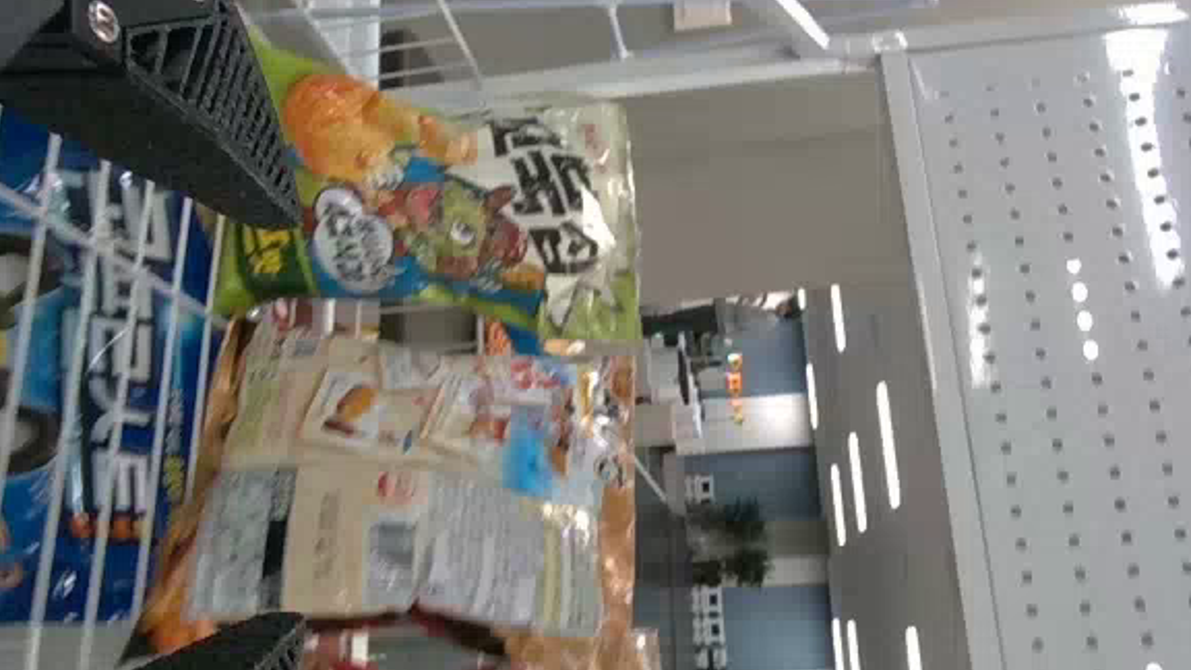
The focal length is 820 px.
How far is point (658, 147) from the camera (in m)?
1.67
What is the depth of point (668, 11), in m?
1.67
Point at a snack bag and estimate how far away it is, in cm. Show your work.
Location: (79, 338)
Edges: (79, 245), (79, 617)
Span in pixels = 617 - 245 = 372 px
True span: about 17.4 cm
Distance from the camera = focal length * true span / span in pixels = 820 * 17.4 / 372 = 38.4 cm
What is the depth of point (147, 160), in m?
0.14
